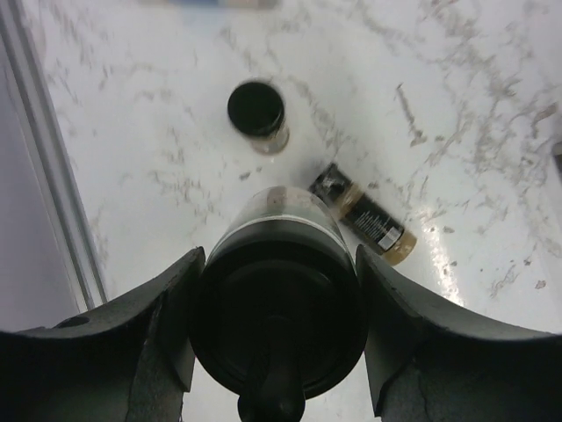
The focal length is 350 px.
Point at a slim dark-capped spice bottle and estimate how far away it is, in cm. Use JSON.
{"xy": [352, 207], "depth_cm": 30.4}
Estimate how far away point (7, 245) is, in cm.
33.8
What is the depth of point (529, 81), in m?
0.333
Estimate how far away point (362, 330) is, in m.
0.111
